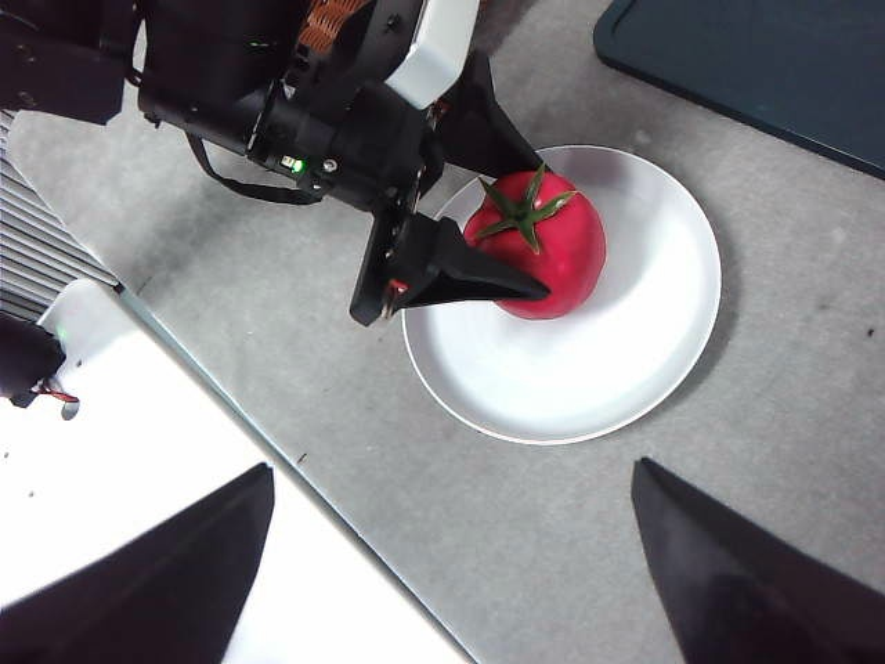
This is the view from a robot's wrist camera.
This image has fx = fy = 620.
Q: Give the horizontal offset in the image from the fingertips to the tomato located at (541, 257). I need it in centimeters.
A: Right 4.4 cm.
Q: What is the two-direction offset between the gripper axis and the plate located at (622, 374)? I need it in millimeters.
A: Right 93 mm, down 75 mm.
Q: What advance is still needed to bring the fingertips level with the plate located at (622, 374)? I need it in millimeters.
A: 208 mm.
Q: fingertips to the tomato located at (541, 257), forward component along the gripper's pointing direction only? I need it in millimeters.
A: 205 mm.
